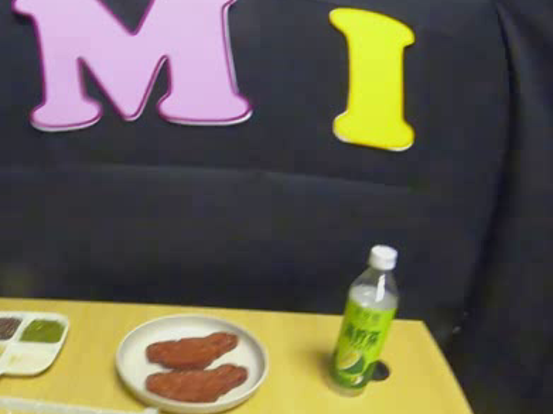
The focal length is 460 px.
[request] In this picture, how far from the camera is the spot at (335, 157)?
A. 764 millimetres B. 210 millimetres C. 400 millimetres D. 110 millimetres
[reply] A. 764 millimetres
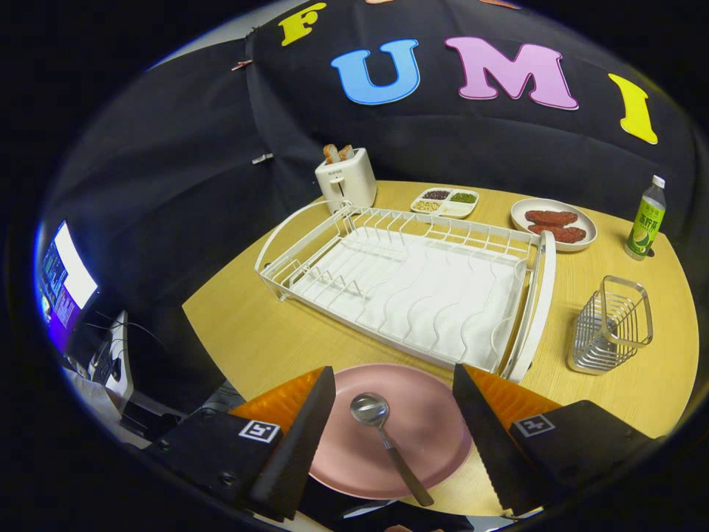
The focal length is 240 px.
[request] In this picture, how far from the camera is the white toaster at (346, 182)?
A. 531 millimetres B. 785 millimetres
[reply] A. 531 millimetres
